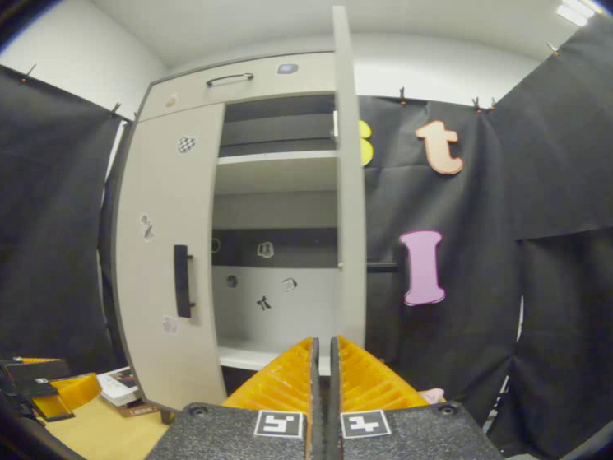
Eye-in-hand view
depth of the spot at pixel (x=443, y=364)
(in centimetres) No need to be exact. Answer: About 85 centimetres.
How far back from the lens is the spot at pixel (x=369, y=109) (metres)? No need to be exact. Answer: It's 1.01 metres away.
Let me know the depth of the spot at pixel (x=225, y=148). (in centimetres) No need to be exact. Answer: That's 71 centimetres.
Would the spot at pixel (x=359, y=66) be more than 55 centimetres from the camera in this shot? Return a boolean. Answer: true
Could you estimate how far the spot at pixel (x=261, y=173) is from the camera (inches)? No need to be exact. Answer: It's about 21 inches away.
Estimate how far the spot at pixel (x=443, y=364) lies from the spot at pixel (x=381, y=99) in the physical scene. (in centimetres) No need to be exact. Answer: It comes to 133 centimetres.
